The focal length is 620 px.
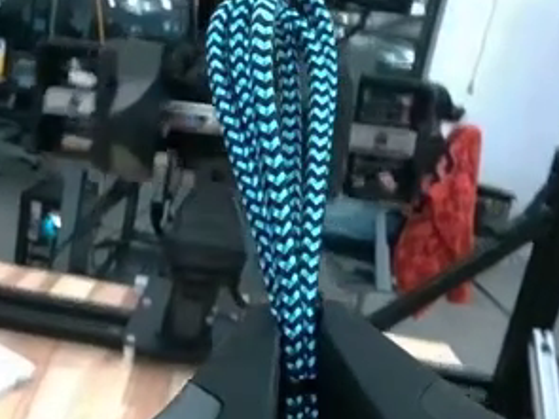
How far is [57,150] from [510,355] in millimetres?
572

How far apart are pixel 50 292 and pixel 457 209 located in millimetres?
1802

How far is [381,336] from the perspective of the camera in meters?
0.091

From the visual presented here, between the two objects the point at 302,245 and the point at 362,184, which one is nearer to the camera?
the point at 302,245

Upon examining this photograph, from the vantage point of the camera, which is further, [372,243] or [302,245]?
[372,243]

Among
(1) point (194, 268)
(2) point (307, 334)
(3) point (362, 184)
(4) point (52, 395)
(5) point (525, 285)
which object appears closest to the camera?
(2) point (307, 334)

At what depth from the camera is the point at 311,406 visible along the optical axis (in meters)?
0.089

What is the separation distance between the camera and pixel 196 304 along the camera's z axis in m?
0.639

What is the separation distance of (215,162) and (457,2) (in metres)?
4.384

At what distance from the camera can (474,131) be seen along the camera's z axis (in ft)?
7.938

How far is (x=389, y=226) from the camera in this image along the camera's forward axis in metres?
2.407

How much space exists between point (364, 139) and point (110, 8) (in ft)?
15.257

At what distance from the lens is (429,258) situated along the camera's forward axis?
2284 mm

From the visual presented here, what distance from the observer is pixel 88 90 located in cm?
28.3

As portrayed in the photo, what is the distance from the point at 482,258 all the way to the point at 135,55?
1.603 ft

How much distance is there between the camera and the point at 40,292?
69.8 centimetres

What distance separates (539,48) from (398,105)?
4.252 m

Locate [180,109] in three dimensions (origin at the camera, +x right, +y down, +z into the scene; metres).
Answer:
(-0.046, -0.047, 0.283)

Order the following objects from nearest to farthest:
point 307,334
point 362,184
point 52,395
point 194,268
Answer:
point 307,334 < point 362,184 < point 52,395 < point 194,268

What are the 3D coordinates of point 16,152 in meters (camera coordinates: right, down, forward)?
(-2.054, -0.444, 4.639)

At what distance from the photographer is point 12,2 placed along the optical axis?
14.303ft

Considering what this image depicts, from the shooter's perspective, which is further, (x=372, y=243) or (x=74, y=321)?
(x=372, y=243)

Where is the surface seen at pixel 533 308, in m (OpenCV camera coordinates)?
(0.269, 0.105, 0.670)
